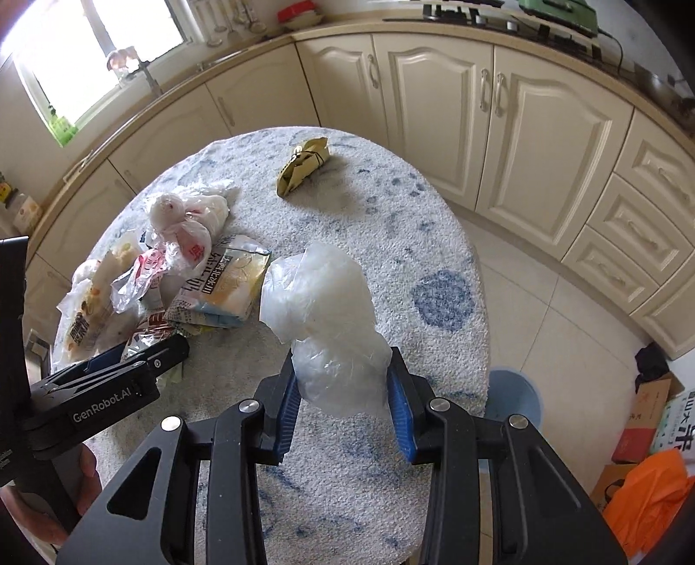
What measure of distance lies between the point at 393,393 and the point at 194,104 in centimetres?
101.6

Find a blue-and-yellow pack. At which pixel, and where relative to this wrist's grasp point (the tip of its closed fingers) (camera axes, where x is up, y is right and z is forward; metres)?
(230, 287), offset (0.035, -0.069, 0.025)

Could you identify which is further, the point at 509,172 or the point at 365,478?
the point at 509,172

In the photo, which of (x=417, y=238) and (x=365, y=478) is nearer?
(x=365, y=478)

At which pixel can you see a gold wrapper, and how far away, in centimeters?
(304,167), 20.7 centimeters

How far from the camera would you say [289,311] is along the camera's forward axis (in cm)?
9.4

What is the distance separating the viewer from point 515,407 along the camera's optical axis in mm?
531

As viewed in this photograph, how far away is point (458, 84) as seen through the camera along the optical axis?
560mm

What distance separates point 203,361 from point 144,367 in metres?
0.06

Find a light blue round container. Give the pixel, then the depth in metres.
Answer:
[515,391], 0.519 metres

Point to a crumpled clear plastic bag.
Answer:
[326, 296]

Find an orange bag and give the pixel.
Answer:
[643, 491]

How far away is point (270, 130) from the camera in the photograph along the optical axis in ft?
1.03

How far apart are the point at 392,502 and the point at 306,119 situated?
1295 mm

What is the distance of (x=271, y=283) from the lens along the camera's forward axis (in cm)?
10.3

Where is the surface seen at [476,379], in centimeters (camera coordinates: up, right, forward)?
(-4.9, 7.1, 12.2)

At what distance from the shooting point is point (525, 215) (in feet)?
2.46

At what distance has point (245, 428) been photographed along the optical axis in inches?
2.59

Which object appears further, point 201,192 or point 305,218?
point 201,192

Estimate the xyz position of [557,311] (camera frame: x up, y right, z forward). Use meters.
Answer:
(-0.094, 0.787, 0.740)

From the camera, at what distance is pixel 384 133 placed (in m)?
0.93

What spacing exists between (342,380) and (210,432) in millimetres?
51
